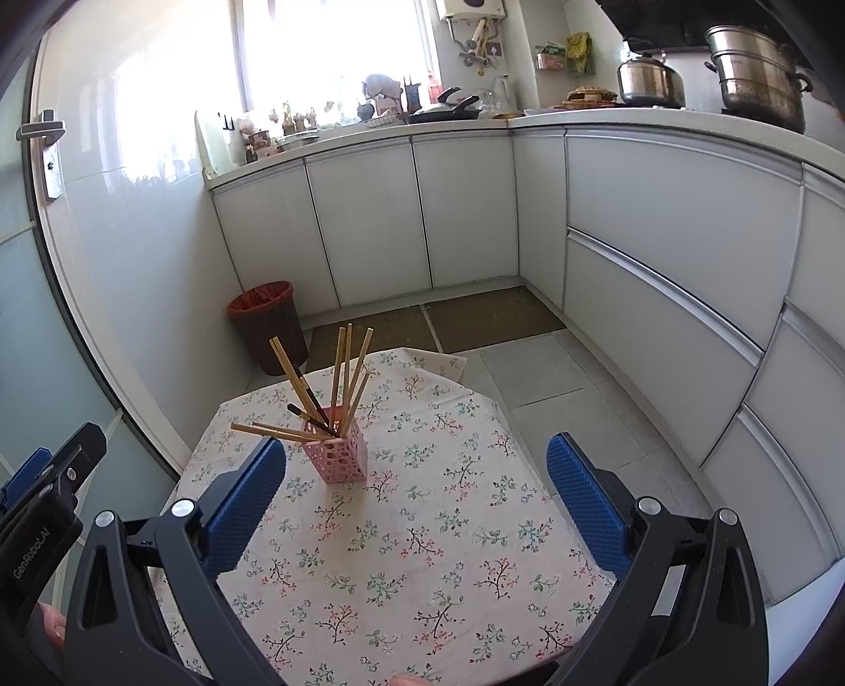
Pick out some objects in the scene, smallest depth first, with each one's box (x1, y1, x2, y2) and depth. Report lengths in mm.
- pink plastic basket: [303, 416, 368, 484]; 437 mm
- wooden chopstick: [270, 337, 322, 421]; 453 mm
- brown trash can: [227, 281, 308, 376]; 1007 mm
- black frying pan: [409, 87, 480, 123]; 1073 mm
- brown floor mat: [426, 287, 565, 353]; 1282 mm
- brown floor mat: [307, 306, 436, 371]; 1315 mm

